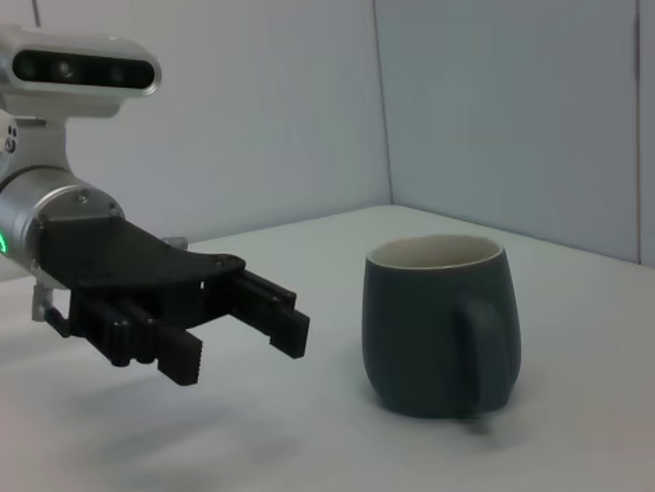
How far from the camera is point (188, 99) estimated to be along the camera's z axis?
3.033ft

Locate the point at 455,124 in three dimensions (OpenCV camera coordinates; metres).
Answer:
(0.138, -0.131, 0.903)

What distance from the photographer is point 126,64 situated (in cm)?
45.0

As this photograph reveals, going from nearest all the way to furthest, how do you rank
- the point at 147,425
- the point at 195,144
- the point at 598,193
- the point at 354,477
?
the point at 354,477, the point at 147,425, the point at 598,193, the point at 195,144

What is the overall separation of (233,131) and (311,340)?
0.404 meters

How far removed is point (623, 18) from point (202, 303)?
17.31 inches

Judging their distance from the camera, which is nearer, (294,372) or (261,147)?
(294,372)

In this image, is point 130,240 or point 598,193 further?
point 598,193

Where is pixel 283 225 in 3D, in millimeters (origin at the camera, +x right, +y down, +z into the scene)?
(-52, -25, 996)

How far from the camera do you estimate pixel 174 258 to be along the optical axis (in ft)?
1.452

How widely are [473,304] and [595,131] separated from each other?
1.117ft

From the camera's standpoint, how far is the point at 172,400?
0.535 m

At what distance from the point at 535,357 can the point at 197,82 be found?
531 millimetres

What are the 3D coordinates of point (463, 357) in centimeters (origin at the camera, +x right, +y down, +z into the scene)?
(7.4, 6.1, 45.8)

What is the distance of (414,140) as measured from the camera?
983 millimetres

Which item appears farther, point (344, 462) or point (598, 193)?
point (598, 193)

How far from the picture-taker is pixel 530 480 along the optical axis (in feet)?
1.335

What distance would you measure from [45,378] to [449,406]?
288 mm

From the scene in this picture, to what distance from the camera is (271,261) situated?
84.1 centimetres

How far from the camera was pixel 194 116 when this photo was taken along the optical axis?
0.930m

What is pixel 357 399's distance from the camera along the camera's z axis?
1.680ft

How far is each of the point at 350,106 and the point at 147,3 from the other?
263 millimetres

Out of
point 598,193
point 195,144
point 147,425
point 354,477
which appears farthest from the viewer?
point 195,144
